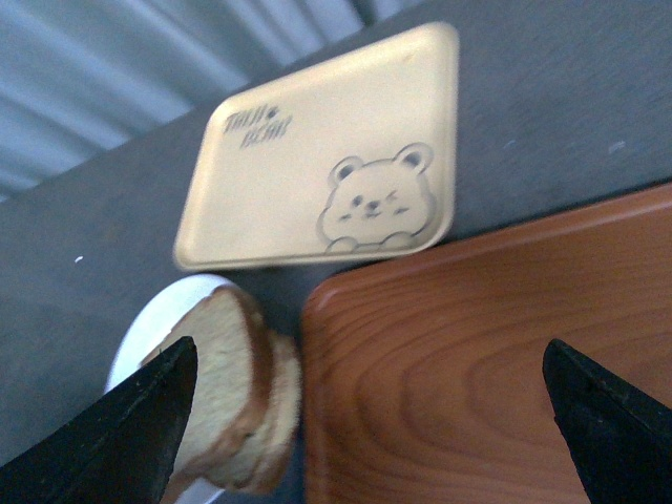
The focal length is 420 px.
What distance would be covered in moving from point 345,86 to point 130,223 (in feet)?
1.098

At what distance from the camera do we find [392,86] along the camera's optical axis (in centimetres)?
39.4

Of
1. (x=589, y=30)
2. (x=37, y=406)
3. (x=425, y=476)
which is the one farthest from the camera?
(x=37, y=406)

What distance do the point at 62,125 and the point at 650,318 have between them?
742mm

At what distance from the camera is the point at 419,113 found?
365 mm

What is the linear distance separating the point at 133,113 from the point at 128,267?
235 mm

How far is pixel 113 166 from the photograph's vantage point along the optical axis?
638 millimetres

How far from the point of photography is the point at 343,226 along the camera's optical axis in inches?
14.23

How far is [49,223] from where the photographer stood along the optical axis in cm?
68.1

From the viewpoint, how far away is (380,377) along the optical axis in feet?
0.972

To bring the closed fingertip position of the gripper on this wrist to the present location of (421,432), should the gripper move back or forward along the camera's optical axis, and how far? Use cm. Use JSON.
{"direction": "forward", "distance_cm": 16.8}

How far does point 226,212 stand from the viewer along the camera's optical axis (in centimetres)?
45.3

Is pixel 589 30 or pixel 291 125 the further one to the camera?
pixel 291 125

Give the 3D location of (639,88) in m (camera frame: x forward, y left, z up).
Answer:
(0.276, -0.202, 0.112)

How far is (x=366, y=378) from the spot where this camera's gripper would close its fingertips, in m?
0.212

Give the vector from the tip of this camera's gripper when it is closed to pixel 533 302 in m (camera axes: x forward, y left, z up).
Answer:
(0.160, -0.116, -0.006)

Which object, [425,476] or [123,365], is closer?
[425,476]

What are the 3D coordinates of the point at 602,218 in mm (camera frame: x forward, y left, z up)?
(254, -163, 23)

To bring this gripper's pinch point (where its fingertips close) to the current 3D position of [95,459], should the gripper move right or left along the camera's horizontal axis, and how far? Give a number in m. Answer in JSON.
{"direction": "left", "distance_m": 0.044}

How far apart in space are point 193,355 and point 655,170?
0.941 feet

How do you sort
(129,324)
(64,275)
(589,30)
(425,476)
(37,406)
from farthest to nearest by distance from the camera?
(64,275)
(37,406)
(129,324)
(589,30)
(425,476)

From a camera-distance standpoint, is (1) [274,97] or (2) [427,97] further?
(1) [274,97]

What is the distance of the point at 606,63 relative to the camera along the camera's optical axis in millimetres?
294

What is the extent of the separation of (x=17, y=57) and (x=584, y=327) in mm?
667

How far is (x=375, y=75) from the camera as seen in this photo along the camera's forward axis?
41.1 cm

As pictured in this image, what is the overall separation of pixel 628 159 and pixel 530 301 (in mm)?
110

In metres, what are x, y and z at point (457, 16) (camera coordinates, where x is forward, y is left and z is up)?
(0.385, -0.112, 0.224)
